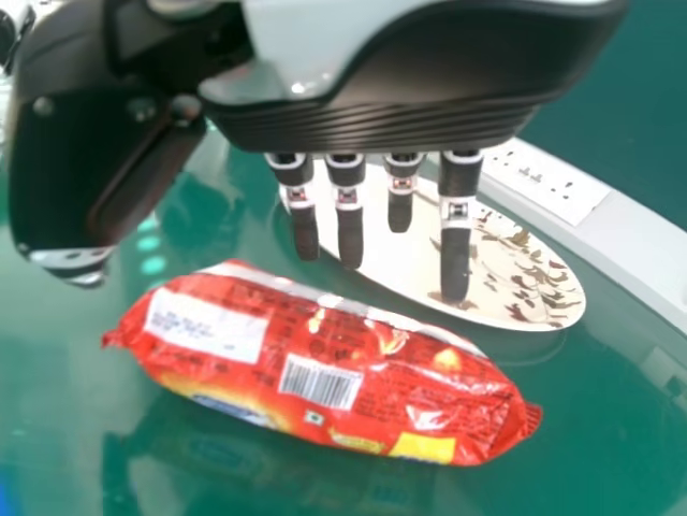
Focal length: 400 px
[request] Work out how far the point at x=491, y=384 is from the camera's viewpoint. Answer in cm. Number only.
[reply] 13.6
[request] Is the packet near x=322, y=371 less than 8.2 cm from the camera? Write 1 for yes and 0 for no.
[reply] 0
[request] Range to the point at x=25, y=390? Answer in cm. Number only.
[reply] 12.0
[request] What's the range from the camera to the point at x=673, y=152? Answer in cm. Number only.
[reply] 44.6
[request] what depth is the point at x=150, y=442 at
Answer in cm. Number only.
[reply] 12.8
[request] How far into the scene is the point at x=331, y=354, counting from the camera? Answer in cm. Number only.
[reply] 12.9
[request] Verify: the point at x=45, y=350 has smaller depth from the camera than the point at x=574, y=377. Write 1 for yes and 0 for no.
[reply] 1
